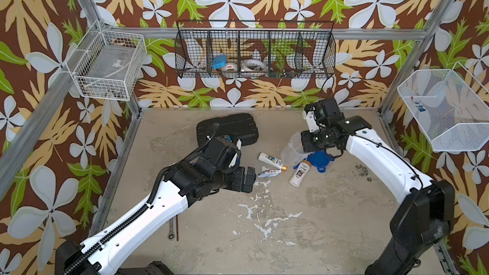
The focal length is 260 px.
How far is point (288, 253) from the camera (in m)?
0.84
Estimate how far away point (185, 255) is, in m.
0.83
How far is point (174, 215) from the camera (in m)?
0.50
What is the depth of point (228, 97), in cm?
122.8
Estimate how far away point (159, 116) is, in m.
1.23
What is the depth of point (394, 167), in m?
0.52
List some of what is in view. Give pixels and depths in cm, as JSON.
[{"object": "black wire basket back", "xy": [288, 49], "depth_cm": 99.0}, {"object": "white mesh basket", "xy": [457, 114], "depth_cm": 82.4}, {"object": "white tape roll in basket", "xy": [252, 63], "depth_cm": 100.3}, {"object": "blue tape roll in basket", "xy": [219, 61], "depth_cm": 97.5}, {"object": "white wire basket", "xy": [108, 65], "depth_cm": 87.1}]
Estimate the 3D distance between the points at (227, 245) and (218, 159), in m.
0.42
